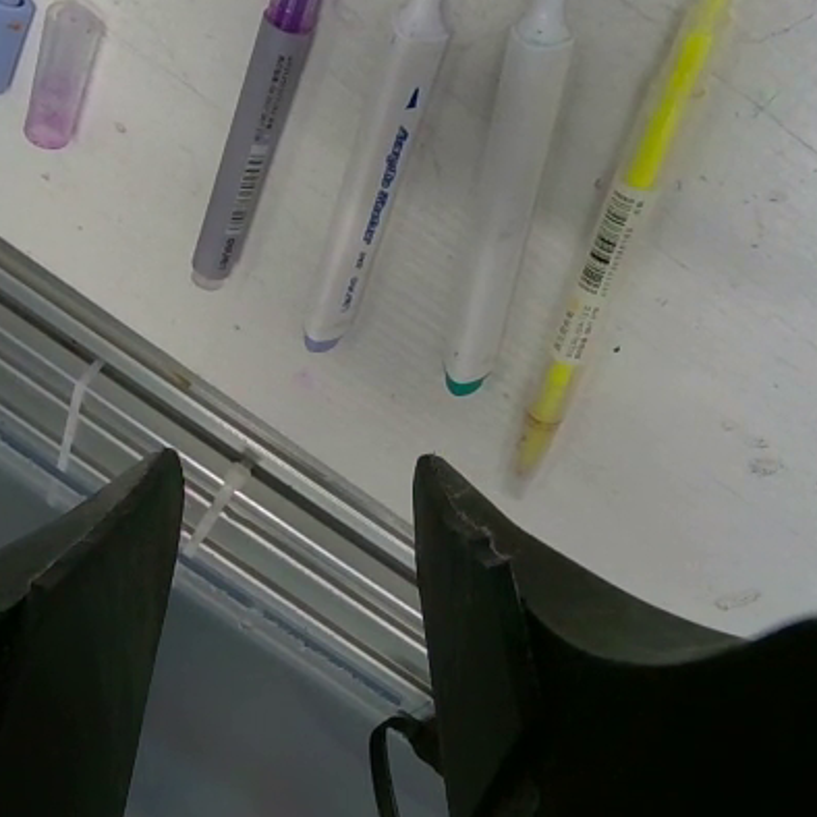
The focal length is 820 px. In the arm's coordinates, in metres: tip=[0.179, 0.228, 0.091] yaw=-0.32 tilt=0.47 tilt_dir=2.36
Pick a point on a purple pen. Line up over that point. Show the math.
Purple pen: pixel (276, 63)
Where the gripper would land: (437, 267)
Error right in the picture ~ -0.037 m
Error up in the picture ~ 0.049 m
Picture right, in the arm's axes = (cos(yaw), sin(yaw)) = (cos(-0.32), sin(-0.32)) = (0.949, -0.315)
Picture up, in the arm's axes = (-sin(yaw), cos(yaw)) = (0.315, 0.949)
Move = error right * picture right + error up * picture up = -0.037 * (0.949, -0.315) + 0.049 * (0.315, 0.949) = (-0.020, 0.058) m
Target = tip + move = (0.179, 0.228) + (-0.020, 0.058) = (0.159, 0.286) m
Distance to move = sqrt((-0.020)**2 + 0.058**2) = 0.061 m
Lined up before moving (within 0.02 m)? 0.061 >= 0.02, so no
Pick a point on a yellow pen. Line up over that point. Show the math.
Yellow pen: pixel (631, 198)
Where the gripper would land: (437, 267)
Error right in the picture ~ 0.042 m
Error up in the picture ~ 0.032 m
Picture right, in the arm's axes = (cos(yaw), sin(yaw)) = (cos(-0.32), sin(-0.32)) = (0.949, -0.315)
Picture up, in the arm's axes = (-sin(yaw), cos(yaw)) = (0.315, 0.949)
Move = error right * picture right + error up * picture up = 0.042 * (0.949, -0.315) + 0.032 * (0.315, 0.949) = (0.050, 0.017) m
Target = tip + move = (0.179, 0.228) + (0.050, 0.017) = (0.229, 0.245) m
Distance to move = sqrt(0.050**2 + 0.017**2) = 0.053 m
Lined up before moving (within 0.02 m)? 0.053 >= 0.02, so no
